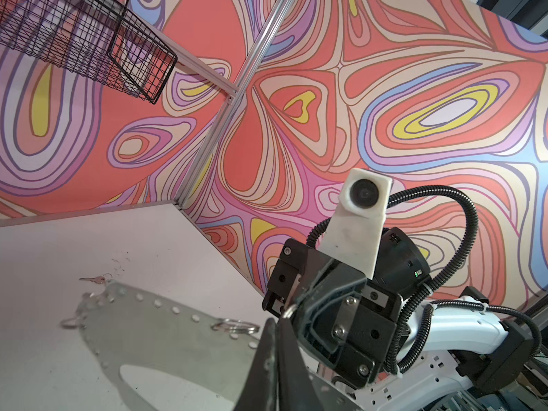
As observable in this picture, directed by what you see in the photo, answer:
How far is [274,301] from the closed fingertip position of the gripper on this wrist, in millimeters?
116

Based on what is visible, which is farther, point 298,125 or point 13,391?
point 298,125

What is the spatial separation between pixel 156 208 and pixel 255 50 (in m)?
0.599

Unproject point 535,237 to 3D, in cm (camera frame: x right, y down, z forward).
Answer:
(64.2, 7.2, 55.2)

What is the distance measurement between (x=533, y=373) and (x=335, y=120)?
772 mm

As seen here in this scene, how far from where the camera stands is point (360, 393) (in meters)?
0.429

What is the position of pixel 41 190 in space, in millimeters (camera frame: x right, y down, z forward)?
(-525, -31, 526)

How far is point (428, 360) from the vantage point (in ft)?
1.308

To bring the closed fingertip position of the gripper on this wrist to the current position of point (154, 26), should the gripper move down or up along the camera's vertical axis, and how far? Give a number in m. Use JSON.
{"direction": "up", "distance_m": 0.417}

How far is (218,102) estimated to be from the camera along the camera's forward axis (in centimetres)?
79.3

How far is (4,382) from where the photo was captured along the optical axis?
322 mm

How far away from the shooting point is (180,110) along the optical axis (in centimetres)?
69.3

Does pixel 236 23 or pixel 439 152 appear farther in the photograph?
pixel 236 23

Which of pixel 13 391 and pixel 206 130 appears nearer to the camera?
pixel 13 391

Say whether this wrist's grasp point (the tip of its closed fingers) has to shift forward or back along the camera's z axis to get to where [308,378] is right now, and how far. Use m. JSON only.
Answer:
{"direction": "back", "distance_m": 0.030}

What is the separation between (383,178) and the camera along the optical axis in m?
0.167

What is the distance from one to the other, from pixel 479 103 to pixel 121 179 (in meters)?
0.980

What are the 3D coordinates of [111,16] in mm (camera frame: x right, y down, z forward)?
(-296, -322, 419)

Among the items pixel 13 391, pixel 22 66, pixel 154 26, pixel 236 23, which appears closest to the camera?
pixel 13 391

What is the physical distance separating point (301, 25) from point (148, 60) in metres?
0.471

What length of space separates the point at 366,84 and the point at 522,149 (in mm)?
403

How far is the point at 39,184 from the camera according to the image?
20.31 inches

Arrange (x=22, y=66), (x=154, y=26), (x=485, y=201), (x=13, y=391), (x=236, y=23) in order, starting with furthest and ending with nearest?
1. (x=236, y=23)
2. (x=485, y=201)
3. (x=154, y=26)
4. (x=22, y=66)
5. (x=13, y=391)

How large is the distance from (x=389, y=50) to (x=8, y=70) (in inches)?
32.18

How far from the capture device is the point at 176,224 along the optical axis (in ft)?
2.592

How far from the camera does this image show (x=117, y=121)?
0.570 meters

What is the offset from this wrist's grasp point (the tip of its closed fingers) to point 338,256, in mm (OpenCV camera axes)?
(56, -7, 109)
